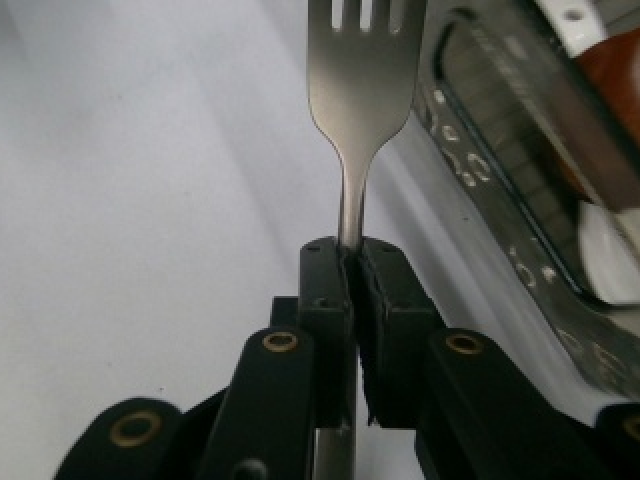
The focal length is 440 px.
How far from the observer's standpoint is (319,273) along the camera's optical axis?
8.7 centimetres

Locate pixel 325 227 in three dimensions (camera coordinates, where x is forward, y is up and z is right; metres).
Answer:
(0.159, 0.005, 0.002)

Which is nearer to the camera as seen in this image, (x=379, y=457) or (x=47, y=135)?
(x=379, y=457)

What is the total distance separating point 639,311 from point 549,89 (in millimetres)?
55

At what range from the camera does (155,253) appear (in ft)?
0.526

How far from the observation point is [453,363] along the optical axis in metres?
0.065

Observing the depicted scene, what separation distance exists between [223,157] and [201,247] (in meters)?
0.036

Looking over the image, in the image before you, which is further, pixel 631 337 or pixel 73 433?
pixel 73 433

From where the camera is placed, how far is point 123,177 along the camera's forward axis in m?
0.166

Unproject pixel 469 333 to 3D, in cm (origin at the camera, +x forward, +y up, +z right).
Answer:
(7.2, -1.5, 2.4)

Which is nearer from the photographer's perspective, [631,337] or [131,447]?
[131,447]

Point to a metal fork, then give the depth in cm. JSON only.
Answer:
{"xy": [363, 91], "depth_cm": 9.0}

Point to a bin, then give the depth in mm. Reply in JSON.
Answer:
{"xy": [521, 261], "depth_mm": 144}

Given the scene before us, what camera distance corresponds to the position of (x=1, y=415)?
153 mm

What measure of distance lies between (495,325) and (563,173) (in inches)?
2.22

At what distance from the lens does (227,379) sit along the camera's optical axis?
15.1 cm

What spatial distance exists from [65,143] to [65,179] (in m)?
0.015

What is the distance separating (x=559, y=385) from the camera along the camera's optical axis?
14.6 cm

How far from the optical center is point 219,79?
0.172m
